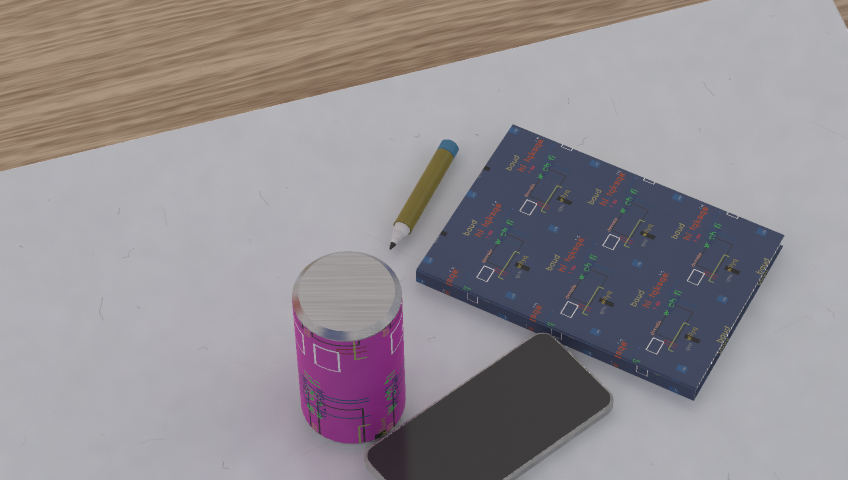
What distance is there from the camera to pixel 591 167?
1965mm

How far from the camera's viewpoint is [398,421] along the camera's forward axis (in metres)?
1.86

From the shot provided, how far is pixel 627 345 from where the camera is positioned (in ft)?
6.17

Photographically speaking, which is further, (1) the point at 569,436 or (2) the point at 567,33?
(2) the point at 567,33

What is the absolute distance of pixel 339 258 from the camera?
5.866 feet

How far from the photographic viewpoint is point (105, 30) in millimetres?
3098

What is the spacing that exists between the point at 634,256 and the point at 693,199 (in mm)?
61

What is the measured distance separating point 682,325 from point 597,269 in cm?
6.9

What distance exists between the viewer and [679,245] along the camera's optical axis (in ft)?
6.32

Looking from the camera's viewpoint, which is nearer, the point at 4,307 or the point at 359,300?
the point at 359,300

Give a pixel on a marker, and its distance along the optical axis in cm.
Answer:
(424, 190), 195.5 cm

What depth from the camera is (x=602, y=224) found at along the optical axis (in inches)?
76.24

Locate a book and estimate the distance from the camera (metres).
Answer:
(601, 260), 1.919 metres

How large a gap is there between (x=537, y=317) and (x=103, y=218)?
299 mm

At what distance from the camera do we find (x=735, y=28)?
2051mm

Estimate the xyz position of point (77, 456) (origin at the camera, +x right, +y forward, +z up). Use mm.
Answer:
(-216, 1851, -135)

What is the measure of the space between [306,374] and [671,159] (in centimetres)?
32.5

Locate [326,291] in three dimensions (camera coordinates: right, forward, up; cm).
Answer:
(-5.8, 177.4, -3.1)
